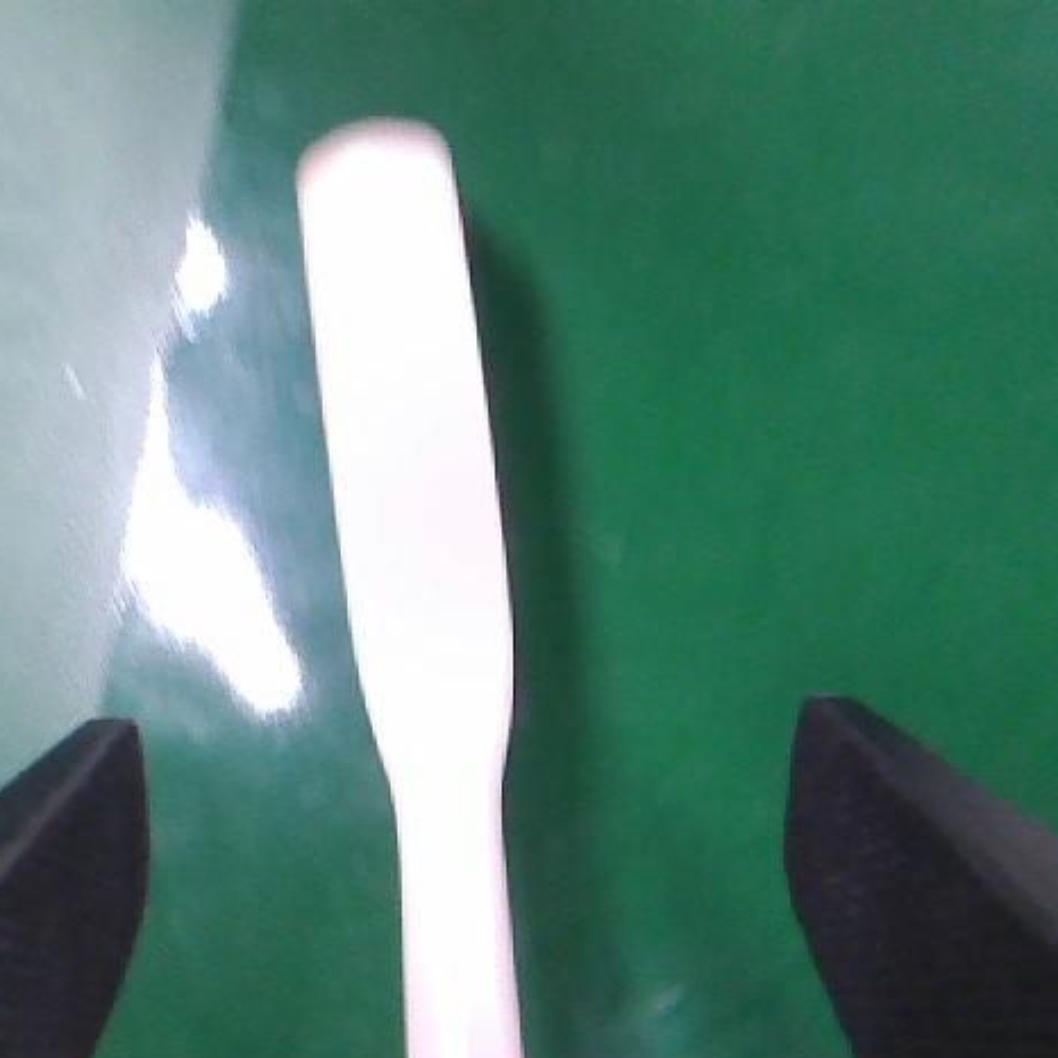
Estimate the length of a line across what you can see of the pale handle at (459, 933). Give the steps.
Physical size ≈ 2.4 cm
Endpoints: (402, 937), (509, 930)
Size in the image = √((509 − 402)² + (937 − 930)²) = 107 px
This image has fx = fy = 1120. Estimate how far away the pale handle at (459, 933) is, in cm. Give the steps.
Depth = focal length × physical size ÷ size in the image = 1120 × 2.4 ÷ 107 = 25.1 cm
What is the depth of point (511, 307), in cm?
33.0
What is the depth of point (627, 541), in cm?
31.8
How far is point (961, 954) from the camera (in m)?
0.08
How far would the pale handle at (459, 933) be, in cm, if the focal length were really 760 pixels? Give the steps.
Depth = focal length × physical size ÷ size in the image = 760 × 2.4 ÷ 107 = 17.0 cm
